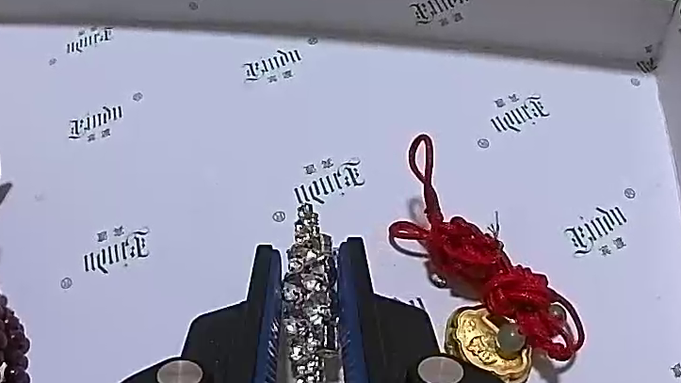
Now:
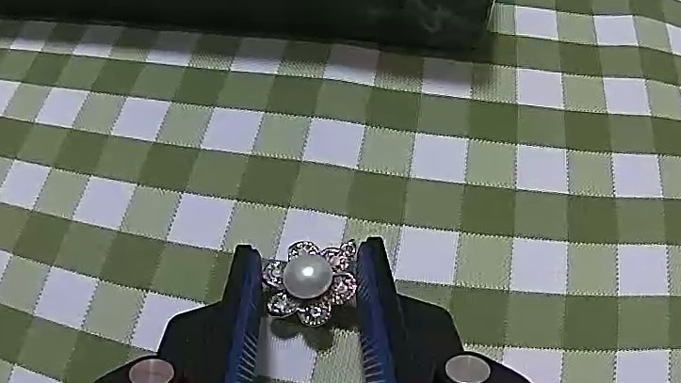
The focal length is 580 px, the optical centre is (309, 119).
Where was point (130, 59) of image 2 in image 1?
out of view
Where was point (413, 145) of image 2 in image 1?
out of view
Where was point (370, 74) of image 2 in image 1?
out of view
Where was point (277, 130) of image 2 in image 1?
out of view
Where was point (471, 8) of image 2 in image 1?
out of view
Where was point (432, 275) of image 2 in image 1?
out of view
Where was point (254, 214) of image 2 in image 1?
out of view
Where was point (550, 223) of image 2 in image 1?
out of view
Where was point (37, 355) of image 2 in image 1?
out of view
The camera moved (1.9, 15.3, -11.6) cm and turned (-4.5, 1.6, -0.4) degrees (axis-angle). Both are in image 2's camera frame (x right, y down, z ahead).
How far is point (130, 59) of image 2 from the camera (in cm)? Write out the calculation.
Same point in image 1: out of view, so can't triangulate
Depth by eye ≈ 18.1 cm
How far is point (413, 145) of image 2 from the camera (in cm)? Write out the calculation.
Same point in image 1: out of view, so can't triangulate
Depth by eye ≈ 15.5 cm
